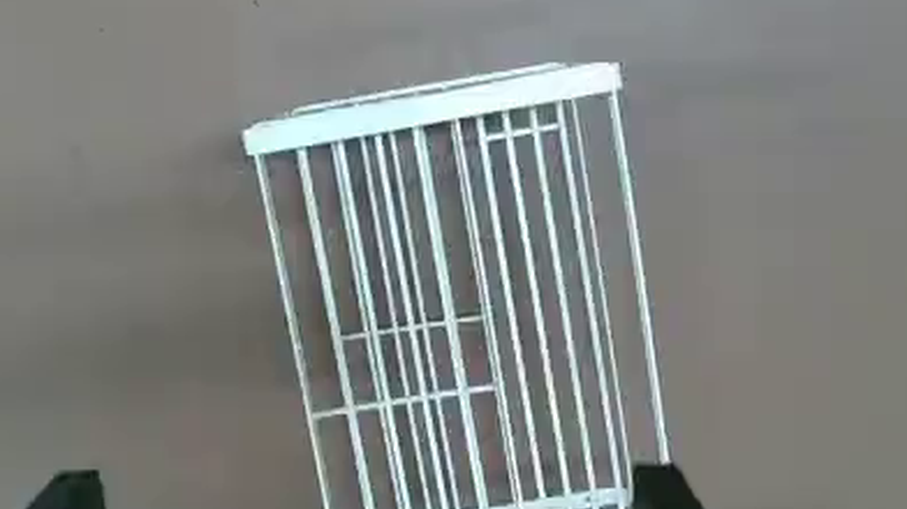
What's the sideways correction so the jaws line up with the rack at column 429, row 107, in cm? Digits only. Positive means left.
-0.9
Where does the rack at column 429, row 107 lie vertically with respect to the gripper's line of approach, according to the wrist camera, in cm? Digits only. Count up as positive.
+4.8
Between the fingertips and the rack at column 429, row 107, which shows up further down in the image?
the fingertips
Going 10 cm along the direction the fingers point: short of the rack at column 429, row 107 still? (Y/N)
Y
